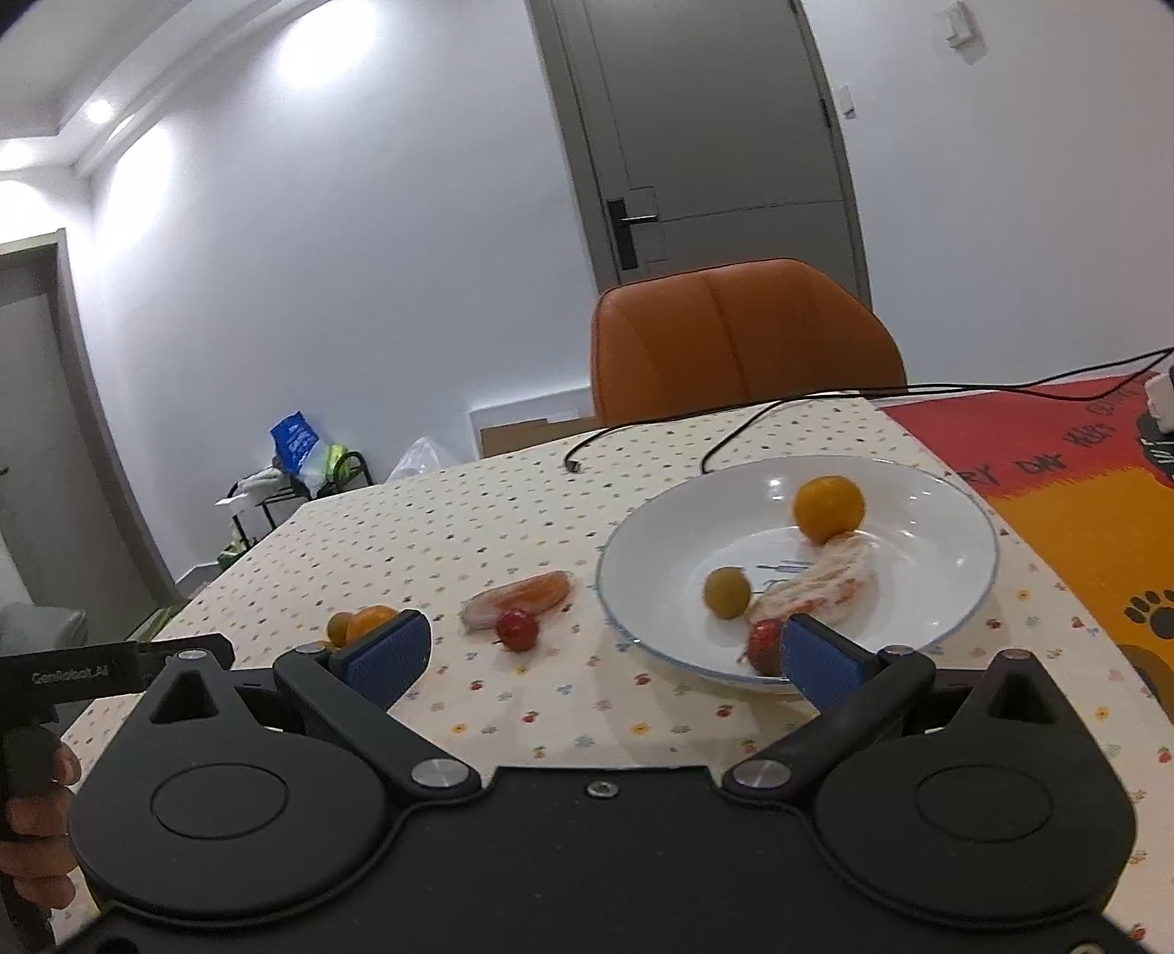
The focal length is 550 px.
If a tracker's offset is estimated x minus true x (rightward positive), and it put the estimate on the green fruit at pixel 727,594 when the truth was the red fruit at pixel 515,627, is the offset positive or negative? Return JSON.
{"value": "positive"}
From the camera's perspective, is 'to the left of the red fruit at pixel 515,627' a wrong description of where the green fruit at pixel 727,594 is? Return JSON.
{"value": "yes"}
